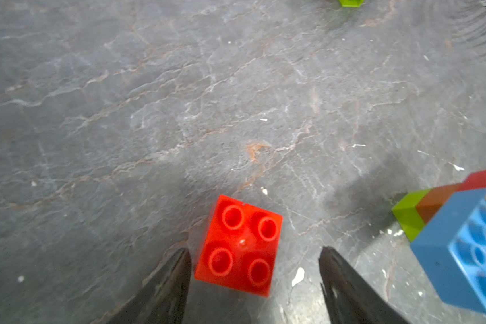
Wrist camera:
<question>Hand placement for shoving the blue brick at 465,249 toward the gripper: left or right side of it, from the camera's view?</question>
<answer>Right</answer>
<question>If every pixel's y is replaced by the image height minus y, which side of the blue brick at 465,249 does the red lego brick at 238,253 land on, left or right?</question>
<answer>Left</answer>
